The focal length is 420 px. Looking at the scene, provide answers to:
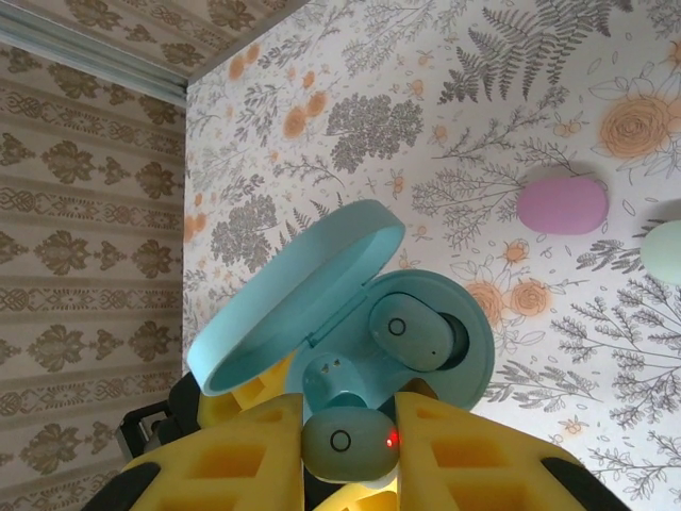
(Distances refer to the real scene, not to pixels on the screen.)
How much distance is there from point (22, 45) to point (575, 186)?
75.3 cm

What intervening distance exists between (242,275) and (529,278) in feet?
1.256

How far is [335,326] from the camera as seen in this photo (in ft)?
0.360

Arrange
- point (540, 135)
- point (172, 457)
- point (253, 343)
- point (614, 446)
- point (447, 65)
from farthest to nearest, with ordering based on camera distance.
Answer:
point (447, 65), point (540, 135), point (614, 446), point (253, 343), point (172, 457)

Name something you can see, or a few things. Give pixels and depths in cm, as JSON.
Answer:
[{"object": "closed pale mint case", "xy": [665, 250], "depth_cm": 25.4}, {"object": "closed pink case", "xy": [562, 204], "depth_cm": 29.4}]

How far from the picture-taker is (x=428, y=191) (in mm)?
396

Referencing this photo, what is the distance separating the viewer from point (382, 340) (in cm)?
10.4

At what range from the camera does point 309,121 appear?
0.513 metres

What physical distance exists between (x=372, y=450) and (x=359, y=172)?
0.398 m

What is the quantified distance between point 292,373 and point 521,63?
0.344 m

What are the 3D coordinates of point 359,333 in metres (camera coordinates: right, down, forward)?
(0.004, 0.020, 0.107)

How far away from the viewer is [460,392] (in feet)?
0.332

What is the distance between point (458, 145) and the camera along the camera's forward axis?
37.9cm

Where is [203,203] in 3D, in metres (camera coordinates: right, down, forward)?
(-0.223, -0.082, 0.661)

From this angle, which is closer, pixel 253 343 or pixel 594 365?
pixel 253 343

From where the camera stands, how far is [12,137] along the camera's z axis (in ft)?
1.939

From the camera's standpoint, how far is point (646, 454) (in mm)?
273

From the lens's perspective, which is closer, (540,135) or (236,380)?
(236,380)
